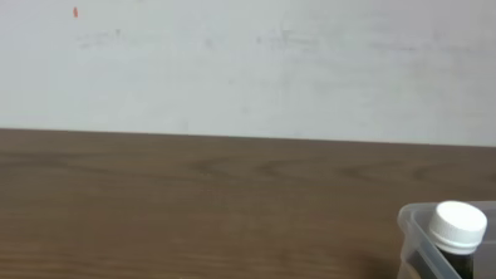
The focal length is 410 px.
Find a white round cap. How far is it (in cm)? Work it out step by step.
Position in the image: (458, 221)
Edge pixels: (448, 252), (464, 204)
Size in the image = sqrt((464 - 448)^2 + (252 - 204)^2) = 51 px
Actual size ≈ 3.1 cm
Depth = focal length * actual size / size in the image = 410 * 3.1 / 51 = 24.9 cm
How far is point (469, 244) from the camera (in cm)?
24.3
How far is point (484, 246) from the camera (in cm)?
30.4
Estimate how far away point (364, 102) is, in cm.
59.6
